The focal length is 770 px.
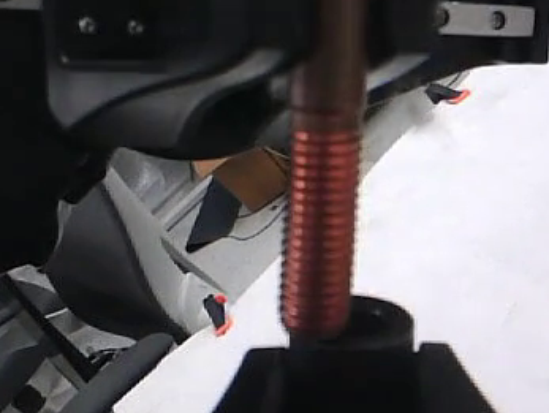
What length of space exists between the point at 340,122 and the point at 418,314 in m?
0.484

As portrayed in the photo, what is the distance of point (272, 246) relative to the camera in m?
2.942

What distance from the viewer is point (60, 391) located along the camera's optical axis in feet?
8.338

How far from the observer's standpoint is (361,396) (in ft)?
0.338

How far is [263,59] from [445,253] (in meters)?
0.515

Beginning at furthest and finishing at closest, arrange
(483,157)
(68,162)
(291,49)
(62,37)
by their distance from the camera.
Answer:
(483,157), (68,162), (62,37), (291,49)

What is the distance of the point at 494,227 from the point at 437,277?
58 mm

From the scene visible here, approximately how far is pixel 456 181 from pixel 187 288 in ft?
2.106

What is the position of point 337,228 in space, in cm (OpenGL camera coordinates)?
(0.8, -0.3, -10.3)

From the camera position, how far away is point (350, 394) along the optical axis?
10.3 centimetres

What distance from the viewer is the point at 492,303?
1.688 ft

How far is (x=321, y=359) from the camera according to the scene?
0.339 ft

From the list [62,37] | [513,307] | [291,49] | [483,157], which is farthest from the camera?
[483,157]

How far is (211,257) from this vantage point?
322.1cm

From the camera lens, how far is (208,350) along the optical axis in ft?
2.408

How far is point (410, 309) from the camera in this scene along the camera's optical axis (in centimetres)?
57.4

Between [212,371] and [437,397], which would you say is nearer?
[437,397]

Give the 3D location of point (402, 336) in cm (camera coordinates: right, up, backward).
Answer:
(1.7, -1.8, -10.5)

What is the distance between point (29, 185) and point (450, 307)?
41.2cm

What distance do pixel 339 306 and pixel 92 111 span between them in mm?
58

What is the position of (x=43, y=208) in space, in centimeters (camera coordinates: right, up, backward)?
(-5.3, 0.0, -18.6)

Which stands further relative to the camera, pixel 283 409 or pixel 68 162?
pixel 68 162

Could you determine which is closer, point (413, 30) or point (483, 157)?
point (413, 30)
